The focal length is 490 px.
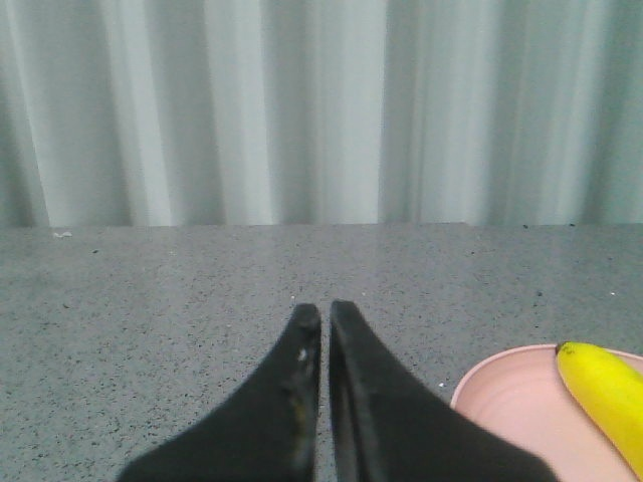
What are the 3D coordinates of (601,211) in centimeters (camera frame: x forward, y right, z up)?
(69.1, 38.6, 1.3)

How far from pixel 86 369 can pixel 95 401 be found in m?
0.043

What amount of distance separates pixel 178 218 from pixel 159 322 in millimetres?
255

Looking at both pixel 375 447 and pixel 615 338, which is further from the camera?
pixel 615 338

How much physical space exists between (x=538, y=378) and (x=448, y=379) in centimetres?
6.4

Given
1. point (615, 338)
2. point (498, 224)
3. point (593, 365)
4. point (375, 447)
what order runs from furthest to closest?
point (498, 224)
point (615, 338)
point (593, 365)
point (375, 447)

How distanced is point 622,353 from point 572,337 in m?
0.070

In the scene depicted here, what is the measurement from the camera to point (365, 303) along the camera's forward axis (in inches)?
19.40

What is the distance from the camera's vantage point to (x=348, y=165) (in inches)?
26.67

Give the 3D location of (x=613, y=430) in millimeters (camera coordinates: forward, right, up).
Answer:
(303, 177, -127)

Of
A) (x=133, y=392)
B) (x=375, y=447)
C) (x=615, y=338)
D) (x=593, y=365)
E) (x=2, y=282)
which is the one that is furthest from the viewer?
(x=2, y=282)

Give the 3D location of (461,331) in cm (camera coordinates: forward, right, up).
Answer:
(44.6, 12.5, -9.9)

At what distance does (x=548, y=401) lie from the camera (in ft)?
1.171

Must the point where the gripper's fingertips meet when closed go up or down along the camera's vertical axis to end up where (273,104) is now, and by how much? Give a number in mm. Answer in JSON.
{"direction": "up", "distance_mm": 185}

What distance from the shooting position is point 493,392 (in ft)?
1.154

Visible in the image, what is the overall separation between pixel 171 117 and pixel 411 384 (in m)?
0.625

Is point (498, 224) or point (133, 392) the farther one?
point (498, 224)

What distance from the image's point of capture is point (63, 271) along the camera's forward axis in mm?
552

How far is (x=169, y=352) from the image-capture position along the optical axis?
415 mm

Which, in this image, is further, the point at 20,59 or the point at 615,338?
the point at 20,59

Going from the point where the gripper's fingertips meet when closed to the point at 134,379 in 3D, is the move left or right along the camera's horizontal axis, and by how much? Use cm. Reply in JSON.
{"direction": "left", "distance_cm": 14.4}

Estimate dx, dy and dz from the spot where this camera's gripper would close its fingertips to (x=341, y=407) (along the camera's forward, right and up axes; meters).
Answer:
(-0.026, 0.004, -0.001)

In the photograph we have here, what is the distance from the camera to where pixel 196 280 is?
535mm

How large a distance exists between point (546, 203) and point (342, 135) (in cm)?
30.0

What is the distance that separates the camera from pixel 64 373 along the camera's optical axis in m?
0.390

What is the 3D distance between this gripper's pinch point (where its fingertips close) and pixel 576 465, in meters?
0.275

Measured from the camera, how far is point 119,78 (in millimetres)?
626
